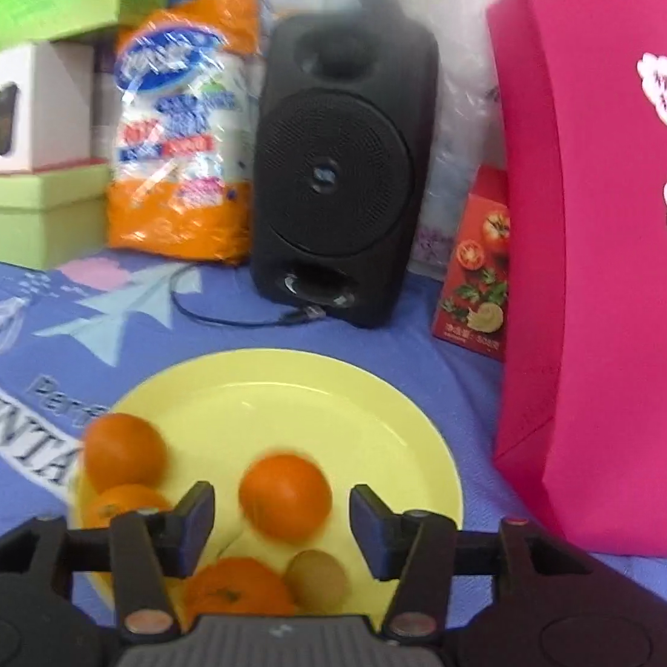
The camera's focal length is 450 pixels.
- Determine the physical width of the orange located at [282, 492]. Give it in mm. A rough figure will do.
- 42 millimetres
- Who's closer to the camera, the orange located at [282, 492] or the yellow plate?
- The orange
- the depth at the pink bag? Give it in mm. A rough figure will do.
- 165 millimetres
